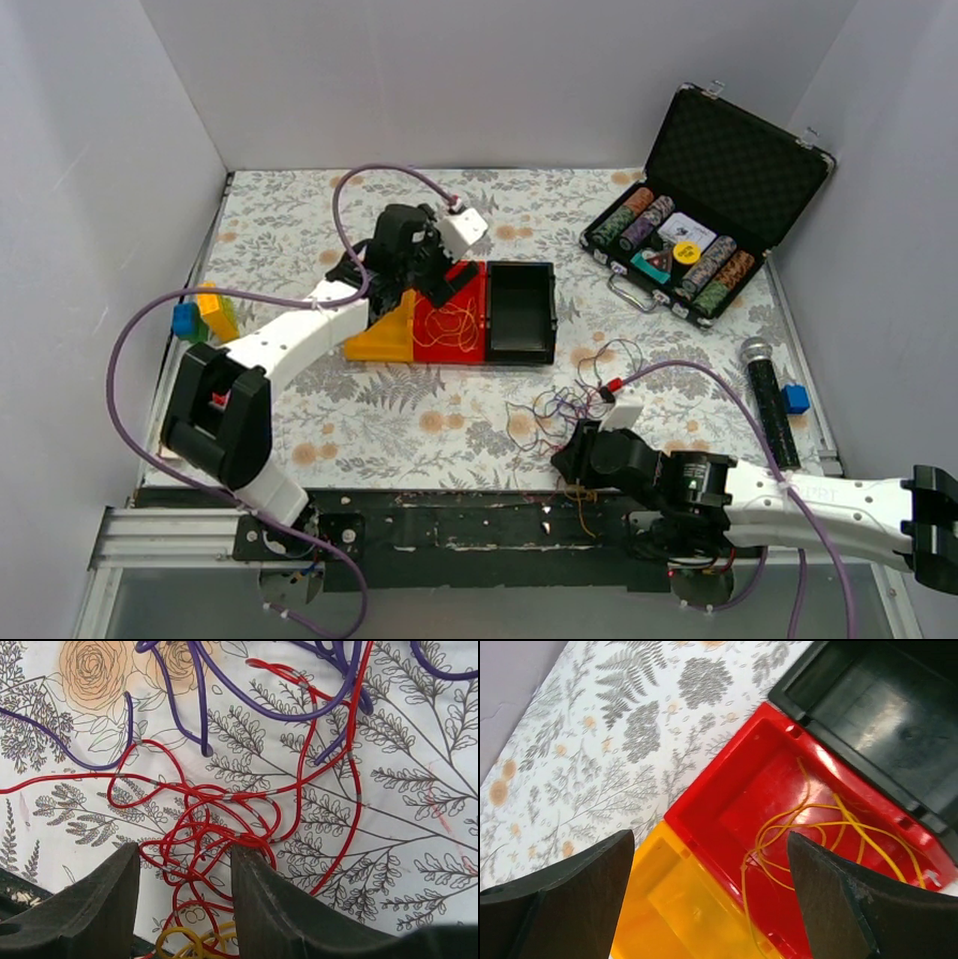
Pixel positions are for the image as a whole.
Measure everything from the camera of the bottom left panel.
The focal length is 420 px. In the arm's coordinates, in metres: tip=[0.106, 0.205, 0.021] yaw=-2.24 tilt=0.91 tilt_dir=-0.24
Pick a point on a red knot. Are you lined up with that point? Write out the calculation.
Red knot: pixel (205, 822)
Where the gripper would land if lowered vertically: (200, 848)
Gap right in the picture ≈ 0.003 m
Gap up in the picture ≈ 0.010 m
Picture right, in the arm's axes = (cos(yaw), sin(yaw)) = (cos(-2.24), sin(-2.24)) = (-0.620, -0.784)
Picture up, in the arm's axes = (-sin(yaw), cos(yaw)) = (0.784, -0.620)
Move = gap right × picture right + gap up × picture up = 0.003 × (-0.620, -0.784) + 0.010 × (0.784, -0.620) = (0.006, -0.009) m
Goal = tip + move = (0.106, 0.205) + (0.006, -0.009) = (0.112, 0.196) m
Length of the move = √(0.006² + (-0.009)²) = 0.011 m
Lined up (within 0.02 m)? 0.011 < 0.02, so yes
